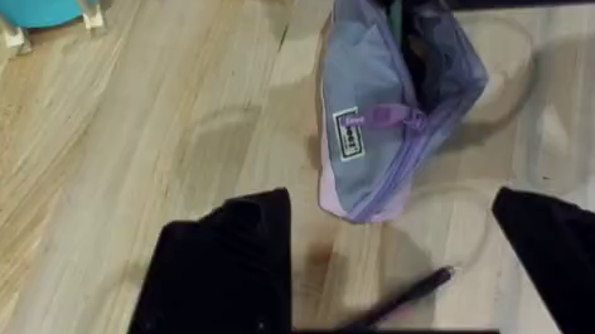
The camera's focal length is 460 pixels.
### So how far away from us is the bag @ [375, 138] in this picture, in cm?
32.1 cm

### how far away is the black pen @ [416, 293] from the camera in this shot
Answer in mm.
367 mm

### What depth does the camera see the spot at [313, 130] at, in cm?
40.4 cm

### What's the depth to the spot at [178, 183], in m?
0.382 m

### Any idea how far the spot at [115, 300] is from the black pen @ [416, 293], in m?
0.237 m

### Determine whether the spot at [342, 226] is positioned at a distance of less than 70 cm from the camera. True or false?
True

